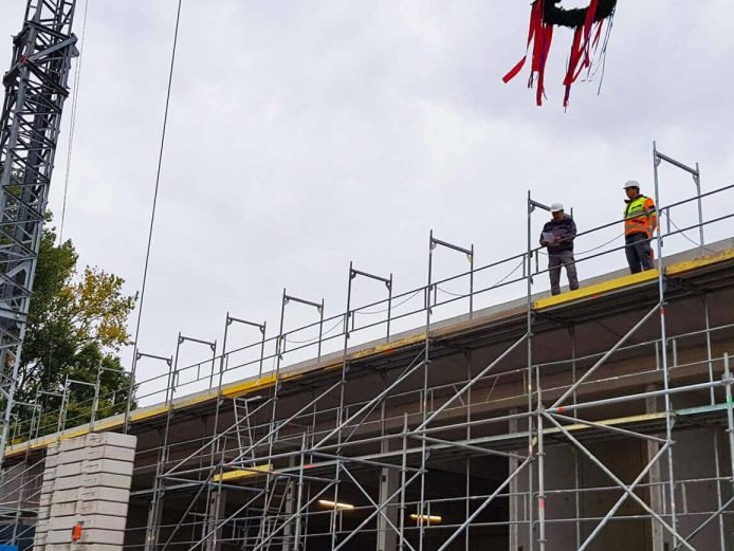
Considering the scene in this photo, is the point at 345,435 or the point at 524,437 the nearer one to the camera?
the point at 524,437

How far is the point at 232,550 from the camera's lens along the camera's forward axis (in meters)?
30.0

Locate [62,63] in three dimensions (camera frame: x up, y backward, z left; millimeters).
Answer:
(5550, -25866, 7972)

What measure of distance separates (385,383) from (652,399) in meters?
5.53

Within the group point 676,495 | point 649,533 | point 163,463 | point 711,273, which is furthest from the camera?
point 163,463

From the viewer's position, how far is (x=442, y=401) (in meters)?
18.8

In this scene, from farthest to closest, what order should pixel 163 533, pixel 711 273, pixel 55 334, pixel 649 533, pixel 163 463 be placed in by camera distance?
pixel 55 334 > pixel 163 533 > pixel 163 463 > pixel 649 533 > pixel 711 273

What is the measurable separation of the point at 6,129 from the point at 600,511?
17652 mm

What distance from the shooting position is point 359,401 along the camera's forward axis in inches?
795

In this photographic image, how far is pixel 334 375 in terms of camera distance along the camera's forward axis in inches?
751

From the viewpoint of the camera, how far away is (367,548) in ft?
98.1

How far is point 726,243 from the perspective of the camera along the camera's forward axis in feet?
44.9

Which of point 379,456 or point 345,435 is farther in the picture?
point 345,435

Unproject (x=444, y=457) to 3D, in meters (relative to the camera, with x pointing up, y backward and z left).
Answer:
(-3.48, -18.66, -1.49)

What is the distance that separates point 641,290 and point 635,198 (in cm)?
196

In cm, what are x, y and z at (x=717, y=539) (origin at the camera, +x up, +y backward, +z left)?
(-393, -1438, -521)

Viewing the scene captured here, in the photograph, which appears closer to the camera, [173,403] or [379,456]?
[379,456]

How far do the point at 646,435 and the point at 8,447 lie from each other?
75.9 feet

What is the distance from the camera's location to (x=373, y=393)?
1941 cm

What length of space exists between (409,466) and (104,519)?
698cm

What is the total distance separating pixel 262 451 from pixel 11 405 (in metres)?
6.43

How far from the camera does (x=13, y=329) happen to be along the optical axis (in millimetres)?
24863

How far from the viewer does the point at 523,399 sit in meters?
16.1
